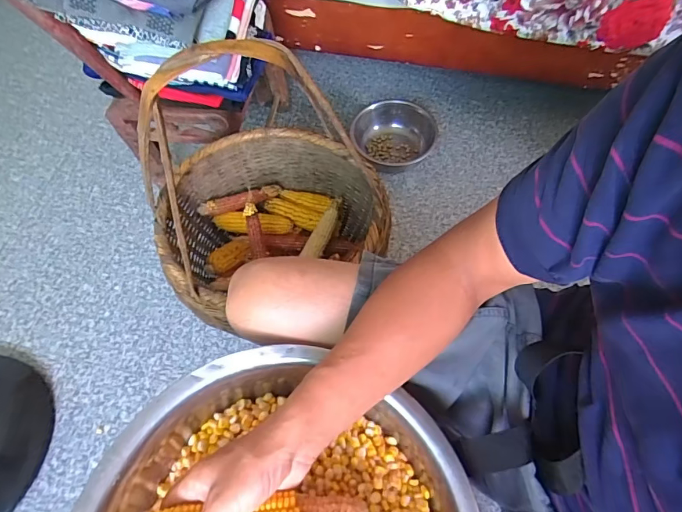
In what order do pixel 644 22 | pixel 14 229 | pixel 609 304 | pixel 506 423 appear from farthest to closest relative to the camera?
pixel 14 229 > pixel 644 22 > pixel 506 423 > pixel 609 304

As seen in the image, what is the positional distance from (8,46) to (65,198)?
0.696m

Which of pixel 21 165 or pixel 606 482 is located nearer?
pixel 606 482

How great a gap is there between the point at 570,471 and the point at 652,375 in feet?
0.380

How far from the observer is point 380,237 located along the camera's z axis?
0.710 meters

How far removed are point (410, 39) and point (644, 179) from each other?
958mm

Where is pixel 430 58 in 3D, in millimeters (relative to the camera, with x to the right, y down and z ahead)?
(229, -504, 1066)

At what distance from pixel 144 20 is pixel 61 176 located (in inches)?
26.79

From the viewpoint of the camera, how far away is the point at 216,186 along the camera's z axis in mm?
921

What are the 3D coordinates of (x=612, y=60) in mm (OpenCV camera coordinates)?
(631, -454, 952)

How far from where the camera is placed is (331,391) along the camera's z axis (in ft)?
1.245

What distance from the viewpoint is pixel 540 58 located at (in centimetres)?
98.6

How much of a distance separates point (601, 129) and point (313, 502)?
36.8 cm

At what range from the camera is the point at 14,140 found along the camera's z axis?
4.070 ft

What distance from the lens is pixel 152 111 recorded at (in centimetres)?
48.3

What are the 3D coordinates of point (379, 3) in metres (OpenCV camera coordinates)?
(0.092, -0.600, 0.989)

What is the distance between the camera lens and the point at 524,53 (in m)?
0.986

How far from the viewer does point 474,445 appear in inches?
16.01

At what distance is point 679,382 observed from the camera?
26.4 centimetres

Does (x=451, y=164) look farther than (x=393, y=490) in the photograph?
Yes

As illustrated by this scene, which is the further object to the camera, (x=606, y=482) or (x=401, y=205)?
(x=401, y=205)

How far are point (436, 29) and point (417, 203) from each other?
1.371ft

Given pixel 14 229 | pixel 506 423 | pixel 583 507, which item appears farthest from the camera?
pixel 14 229
